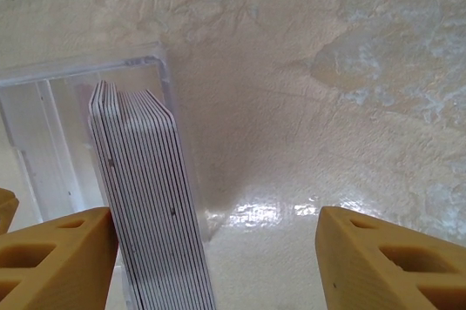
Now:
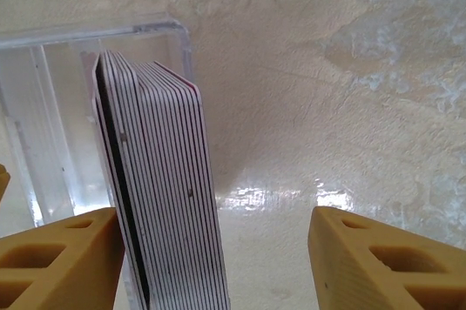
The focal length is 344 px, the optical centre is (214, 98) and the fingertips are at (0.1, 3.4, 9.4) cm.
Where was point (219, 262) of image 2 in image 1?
[203, 271]
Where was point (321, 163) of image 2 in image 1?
[316, 177]
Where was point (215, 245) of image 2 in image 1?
[198, 258]
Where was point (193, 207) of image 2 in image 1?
[176, 225]
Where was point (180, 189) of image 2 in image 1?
[164, 208]
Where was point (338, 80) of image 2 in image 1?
[325, 97]
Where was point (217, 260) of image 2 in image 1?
[201, 270]
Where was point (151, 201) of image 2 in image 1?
[138, 220]
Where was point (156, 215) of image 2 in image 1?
[143, 233]
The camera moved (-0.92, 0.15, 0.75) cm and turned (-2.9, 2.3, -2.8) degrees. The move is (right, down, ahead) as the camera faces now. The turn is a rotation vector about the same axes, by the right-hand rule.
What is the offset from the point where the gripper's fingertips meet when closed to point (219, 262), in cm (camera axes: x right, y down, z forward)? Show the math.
Same point in image 1: (203, 271)
Lens distortion: small
With the camera's turn undone = (203, 271) rotated by (2.9, -2.3, 2.8) degrees = (182, 249)
Parallax in x = 182 - 219 = -37 px
Pixels from centre = 182 - 214 = -32 px
Depth = (focal length × move right - pixels from centre × move ahead) / parallax = (344 × (-0.92) - (-32) × 0.75) / (-37) = (-316.48 - (-24)) / (-37) = -292.48 / (-37) = 7.9 cm
Right of the camera = (x - centre x) × depth / focal length = (219 - 214) × 7.9 / 344 = 0.1 cm
Down from the camera = (y - centre y) × depth / focal length = (262 - 98) × 7.9 / 344 = 3.8 cm
Offset = (right, down, depth) - fingertips = (0.1, 3.8, 7.9) - (0.1, 3.4, 9.4) = (0.0, 0.4, -1.5) cm
Would the fingertips close on that exact spot? yes
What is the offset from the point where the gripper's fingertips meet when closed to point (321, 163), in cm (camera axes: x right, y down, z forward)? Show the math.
Same point in image 1: (316, 177)
Lens distortion: small
With the camera's turn undone = (316, 177) rotated by (2.9, -2.3, 2.8) degrees = (297, 163)
Parallax in x = 297 - 321 = -24 px
Pixels from centre = 297 - 214 = 83 px
Depth = (focal length × move right - pixels from centre × move ahead) / parallax = (344 × (-0.92) - 83 × 0.75) / (-24) = (-316.48 - 62.25) / (-24) = -378.73 / (-24) = 15.8 cm
Right of the camera = (x - centre x) × depth / focal length = (321 - 214) × 15.8 / 344 = 4.9 cm
Down from the camera = (y - centre y) × depth / focal length = (163 - 98) × 15.8 / 344 = 3.0 cm
Offset = (right, down, depth) - fingertips = (4.9, 3.0, 15.8) - (0.1, 3.4, 9.4) = (4.8, -0.4, 6.4) cm
Would the fingertips close on that exact spot? no
